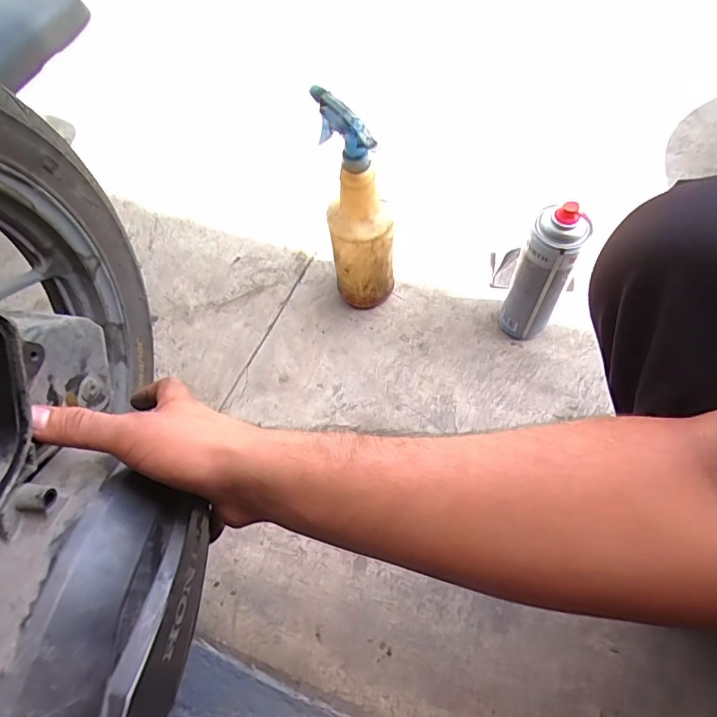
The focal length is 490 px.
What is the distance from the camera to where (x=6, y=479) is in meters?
0.247

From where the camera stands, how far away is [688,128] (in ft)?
2.669

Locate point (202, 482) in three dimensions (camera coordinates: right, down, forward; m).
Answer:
(-0.085, 0.068, 0.270)

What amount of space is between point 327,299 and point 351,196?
0.672 feet

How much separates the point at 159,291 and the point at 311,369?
0.890ft

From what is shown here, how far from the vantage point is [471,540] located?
239 millimetres

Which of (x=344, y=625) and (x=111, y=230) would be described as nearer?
(x=111, y=230)

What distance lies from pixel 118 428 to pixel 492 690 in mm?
465

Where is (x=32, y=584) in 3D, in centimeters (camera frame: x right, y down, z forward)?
(-15.9, 11.0, 24.1)

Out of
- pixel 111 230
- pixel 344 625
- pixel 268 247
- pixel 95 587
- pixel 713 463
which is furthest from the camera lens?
pixel 268 247

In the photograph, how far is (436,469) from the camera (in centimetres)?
25.1

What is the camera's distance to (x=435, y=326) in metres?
0.702

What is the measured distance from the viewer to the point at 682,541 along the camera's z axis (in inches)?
8.51

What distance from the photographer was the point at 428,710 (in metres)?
0.498

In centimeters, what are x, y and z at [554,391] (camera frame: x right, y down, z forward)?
(25.5, 4.3, 64.1)

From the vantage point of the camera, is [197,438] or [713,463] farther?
[197,438]

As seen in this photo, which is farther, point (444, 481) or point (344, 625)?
point (344, 625)

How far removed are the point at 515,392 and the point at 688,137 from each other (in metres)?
0.554

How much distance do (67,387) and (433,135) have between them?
0.430m

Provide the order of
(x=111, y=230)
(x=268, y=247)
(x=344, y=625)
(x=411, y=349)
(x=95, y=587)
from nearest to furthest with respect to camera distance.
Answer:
1. (x=95, y=587)
2. (x=111, y=230)
3. (x=344, y=625)
4. (x=411, y=349)
5. (x=268, y=247)

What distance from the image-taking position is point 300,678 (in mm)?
516

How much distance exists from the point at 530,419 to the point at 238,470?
463 mm

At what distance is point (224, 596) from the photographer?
555mm
